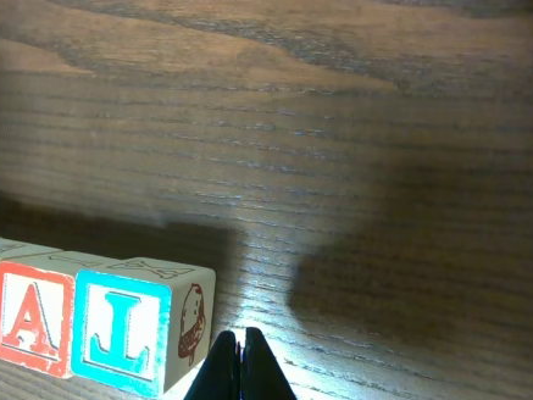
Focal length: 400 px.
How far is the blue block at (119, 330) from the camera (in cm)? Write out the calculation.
True size ≈ 2.9 cm
Edges: (114, 386), (125, 277)
Size in pixels = √((125 − 114)² + (386 − 277)²) = 110 px
Depth = focal length × true size / size in pixels = 400 × 2.9 / 110 = 10.5 cm
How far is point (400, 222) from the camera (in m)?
0.109
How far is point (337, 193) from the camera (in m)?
0.114
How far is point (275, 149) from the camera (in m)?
0.120
